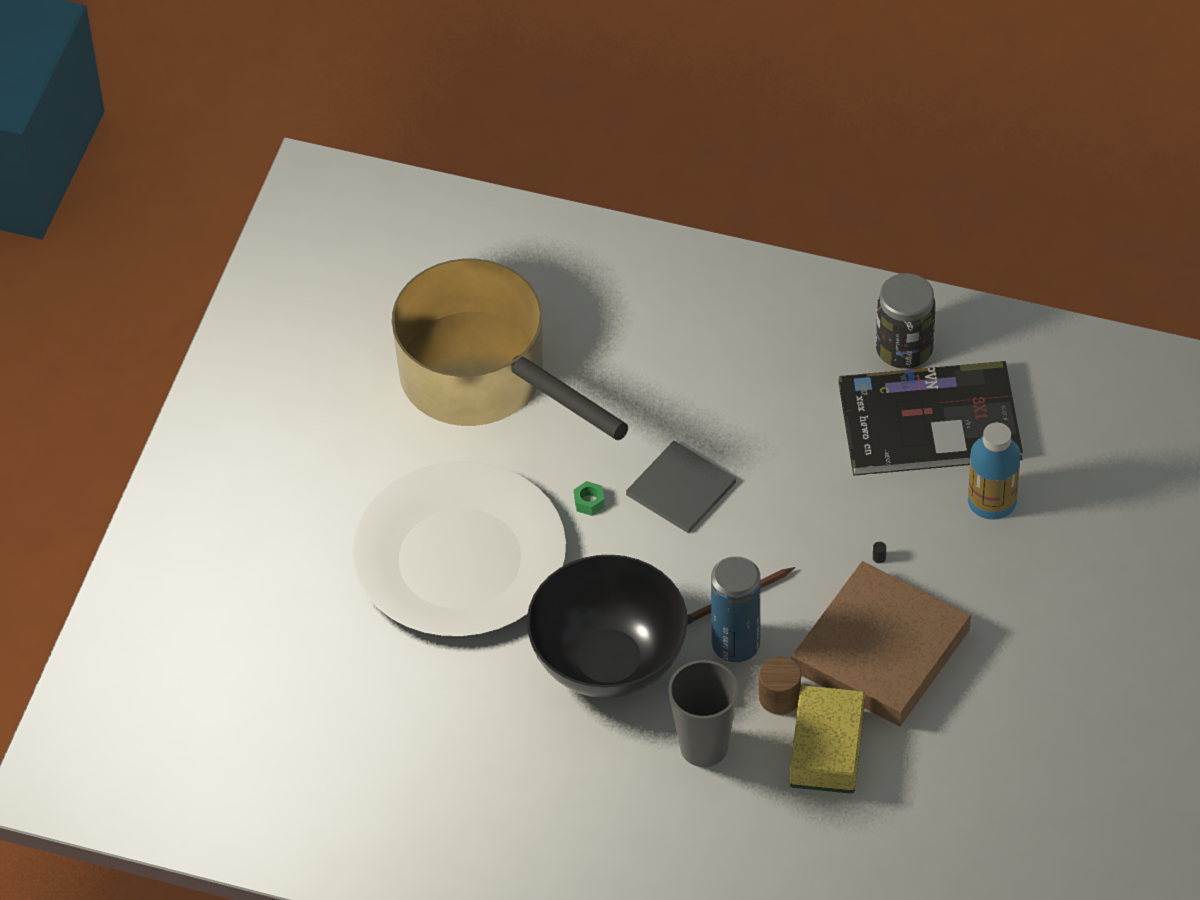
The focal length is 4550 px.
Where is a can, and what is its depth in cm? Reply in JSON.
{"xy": [735, 609], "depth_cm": 486.8}
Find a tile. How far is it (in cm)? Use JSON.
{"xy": [681, 486], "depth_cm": 508.7}
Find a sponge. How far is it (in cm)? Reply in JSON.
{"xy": [827, 739], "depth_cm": 484.6}
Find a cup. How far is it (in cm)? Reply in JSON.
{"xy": [703, 710], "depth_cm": 488.1}
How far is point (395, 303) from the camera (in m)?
5.143
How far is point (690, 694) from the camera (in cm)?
485.5
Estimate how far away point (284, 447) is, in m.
5.144
